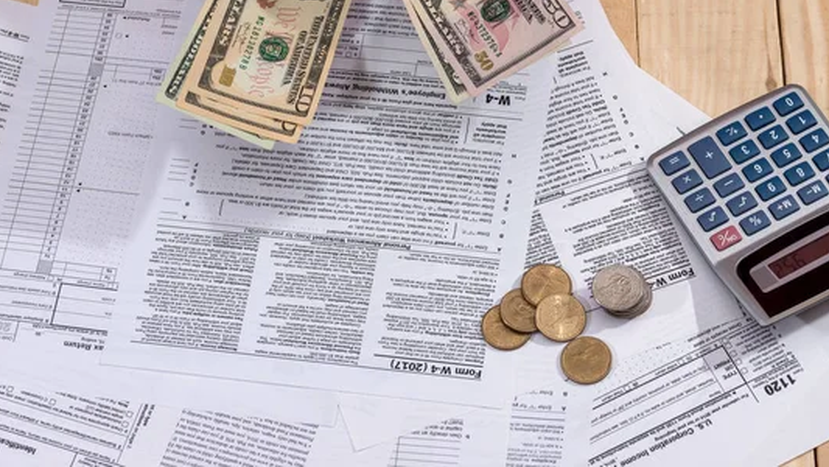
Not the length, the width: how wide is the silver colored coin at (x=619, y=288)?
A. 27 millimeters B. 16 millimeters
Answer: A
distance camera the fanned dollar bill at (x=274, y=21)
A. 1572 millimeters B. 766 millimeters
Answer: B
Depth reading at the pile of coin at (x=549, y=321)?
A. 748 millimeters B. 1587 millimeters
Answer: A
